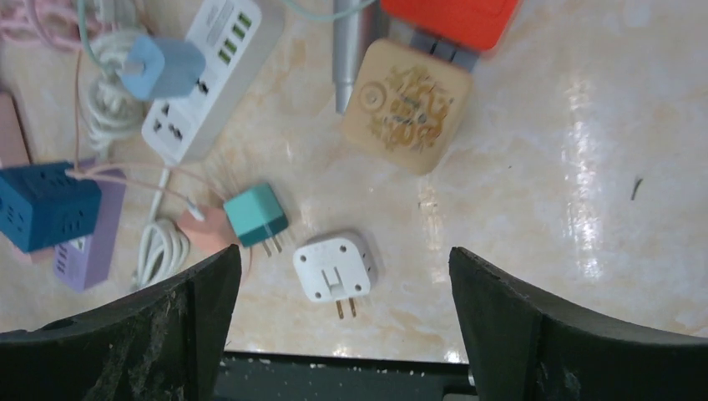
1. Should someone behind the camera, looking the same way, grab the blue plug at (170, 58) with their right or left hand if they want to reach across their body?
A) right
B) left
A) right
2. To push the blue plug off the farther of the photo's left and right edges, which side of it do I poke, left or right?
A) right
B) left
B) left
